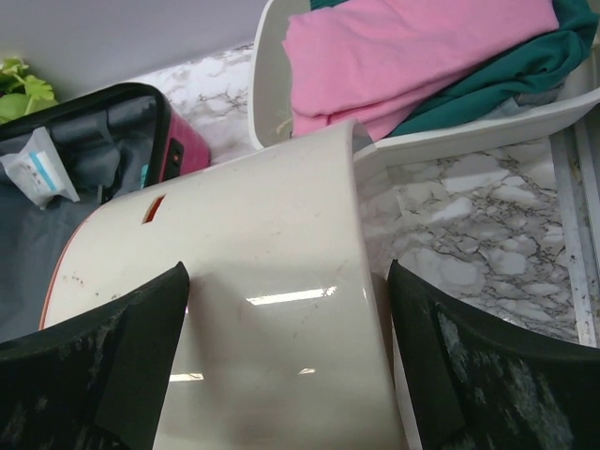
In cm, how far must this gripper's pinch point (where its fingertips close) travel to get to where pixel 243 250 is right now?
2.1

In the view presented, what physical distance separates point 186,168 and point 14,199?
38.6cm

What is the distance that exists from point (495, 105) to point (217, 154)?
14.53 inches

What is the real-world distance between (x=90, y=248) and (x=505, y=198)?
346mm

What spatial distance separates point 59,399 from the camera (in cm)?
7.1

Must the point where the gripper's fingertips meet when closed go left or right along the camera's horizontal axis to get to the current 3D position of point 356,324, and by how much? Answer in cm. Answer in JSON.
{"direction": "right", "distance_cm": 2.3}

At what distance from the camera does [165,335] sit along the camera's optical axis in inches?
4.85

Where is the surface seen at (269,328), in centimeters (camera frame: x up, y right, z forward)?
(-3.5, -1.1, 12.8)

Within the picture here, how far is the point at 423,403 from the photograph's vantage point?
0.353 ft

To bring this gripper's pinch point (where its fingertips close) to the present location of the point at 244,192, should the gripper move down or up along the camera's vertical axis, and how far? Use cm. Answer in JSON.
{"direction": "up", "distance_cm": 3.4}

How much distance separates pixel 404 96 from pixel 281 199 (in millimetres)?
210

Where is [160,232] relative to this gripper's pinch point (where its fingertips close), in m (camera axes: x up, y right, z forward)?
(0.017, -0.060, 0.021)

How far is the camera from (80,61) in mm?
675

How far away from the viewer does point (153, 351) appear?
0.11 metres

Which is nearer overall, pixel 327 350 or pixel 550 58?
pixel 327 350

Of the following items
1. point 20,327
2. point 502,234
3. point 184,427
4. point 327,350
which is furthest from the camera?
point 20,327

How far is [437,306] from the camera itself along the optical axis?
0.10 metres

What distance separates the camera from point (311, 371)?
0.390 feet

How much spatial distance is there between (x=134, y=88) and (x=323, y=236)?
44.5 centimetres

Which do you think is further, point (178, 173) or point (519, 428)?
point (178, 173)

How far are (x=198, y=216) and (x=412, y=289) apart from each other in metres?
0.10

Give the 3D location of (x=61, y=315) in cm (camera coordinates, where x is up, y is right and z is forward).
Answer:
(-4.3, -11.7, 17.7)

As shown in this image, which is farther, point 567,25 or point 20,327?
point 20,327

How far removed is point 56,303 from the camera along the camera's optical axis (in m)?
0.18

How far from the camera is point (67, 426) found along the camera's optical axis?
0.07m

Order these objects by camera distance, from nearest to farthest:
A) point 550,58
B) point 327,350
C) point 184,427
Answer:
point 327,350 → point 184,427 → point 550,58

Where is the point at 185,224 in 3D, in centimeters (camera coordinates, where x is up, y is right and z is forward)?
(0.1, -5.3, 16.5)
